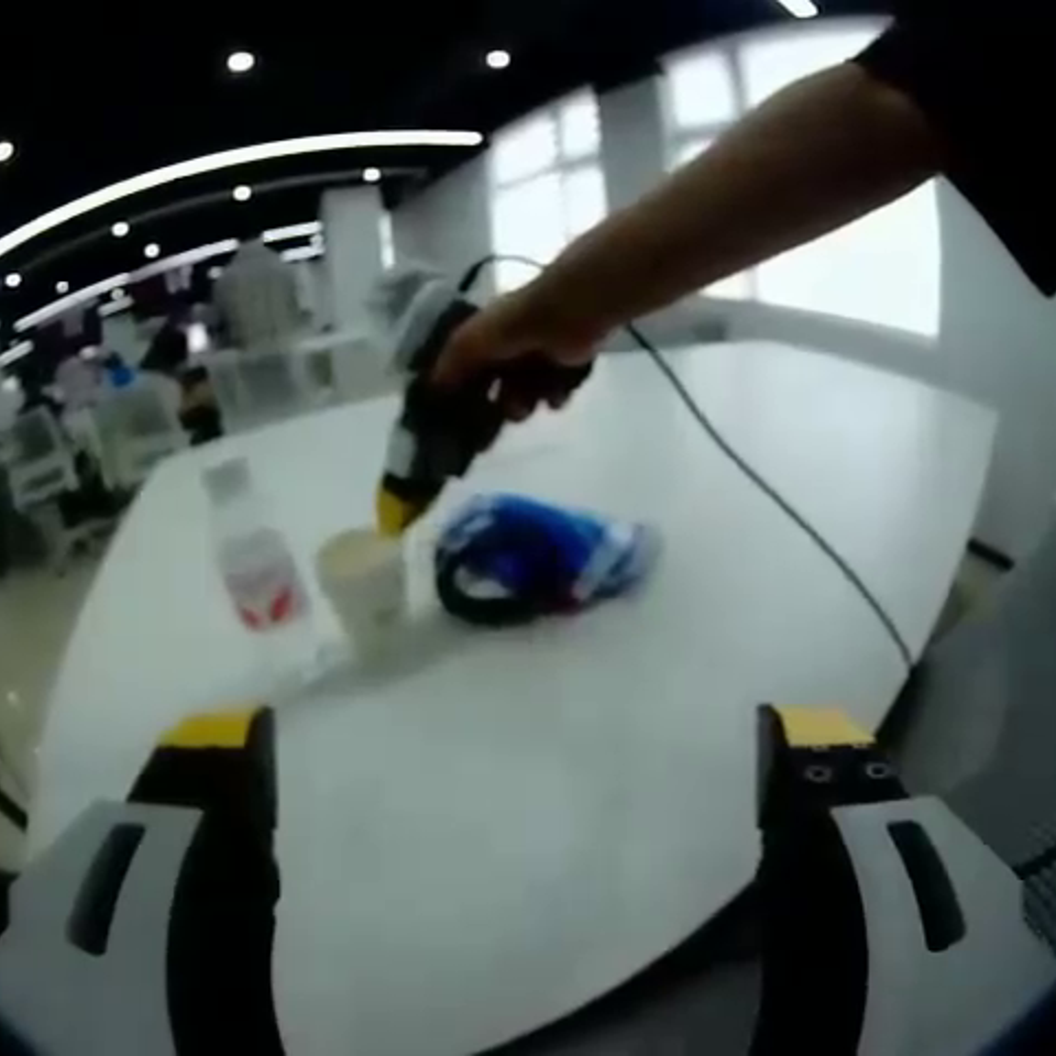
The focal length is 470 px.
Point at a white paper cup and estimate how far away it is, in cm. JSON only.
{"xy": [361, 570], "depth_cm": 31.1}
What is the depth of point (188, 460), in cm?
86.1
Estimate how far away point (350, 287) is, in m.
4.971
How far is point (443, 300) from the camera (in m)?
0.277
